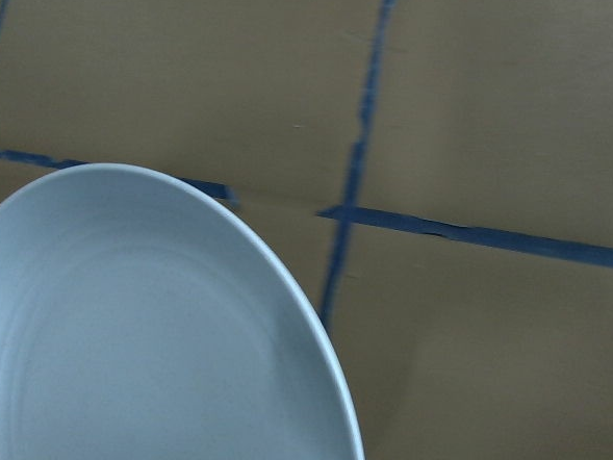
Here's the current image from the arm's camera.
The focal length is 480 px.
farthest of the spot at pixel <226, 392> and the spot at pixel <32, 17>	The spot at pixel <32, 17>.
farthest of the spot at pixel <254, 135> and the spot at pixel <83, 212>	The spot at pixel <254, 135>.
farthest of the spot at pixel <447, 192> and the spot at pixel <611, 269>	The spot at pixel <447, 192>.
